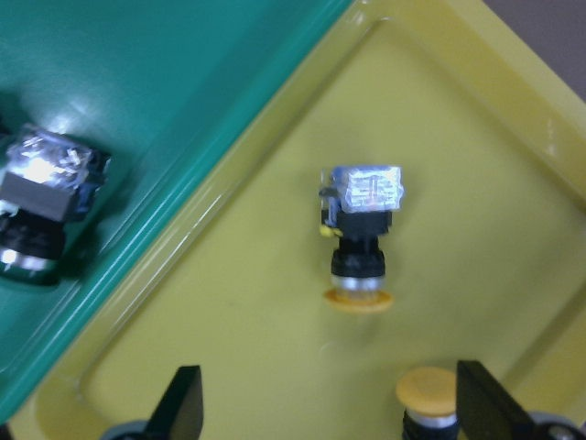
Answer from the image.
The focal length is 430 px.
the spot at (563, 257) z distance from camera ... 25.8 centimetres.
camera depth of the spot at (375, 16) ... 23.3 centimetres.
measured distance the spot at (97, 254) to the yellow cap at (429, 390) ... 19.4 centimetres.
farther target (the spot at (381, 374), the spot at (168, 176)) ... The spot at (381, 374).
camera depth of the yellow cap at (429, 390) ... 22.9 centimetres.
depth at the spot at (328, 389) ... 25.7 centimetres.
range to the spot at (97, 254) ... 23.1 centimetres.
